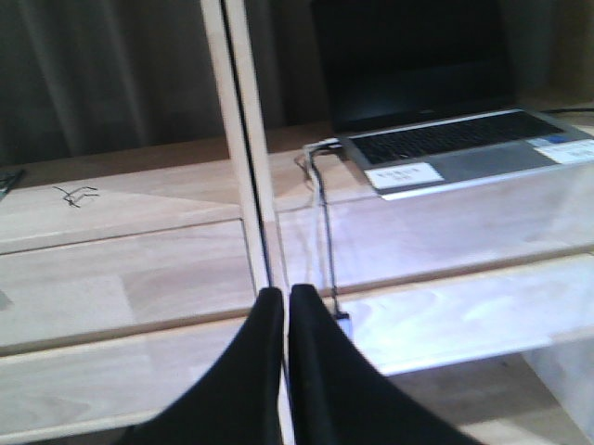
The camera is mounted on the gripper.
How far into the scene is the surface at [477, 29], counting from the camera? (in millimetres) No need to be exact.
About 754 mm.
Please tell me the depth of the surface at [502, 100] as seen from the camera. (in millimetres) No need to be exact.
About 756 mm.
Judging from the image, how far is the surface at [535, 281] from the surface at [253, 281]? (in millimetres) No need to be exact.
About 417 mm.
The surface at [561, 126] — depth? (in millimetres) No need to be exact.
About 651 mm.
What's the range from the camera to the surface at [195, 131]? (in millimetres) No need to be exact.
About 914 mm.
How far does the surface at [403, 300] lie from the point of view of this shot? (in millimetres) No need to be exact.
About 671 mm.
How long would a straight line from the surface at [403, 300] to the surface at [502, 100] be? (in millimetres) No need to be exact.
About 370 mm.
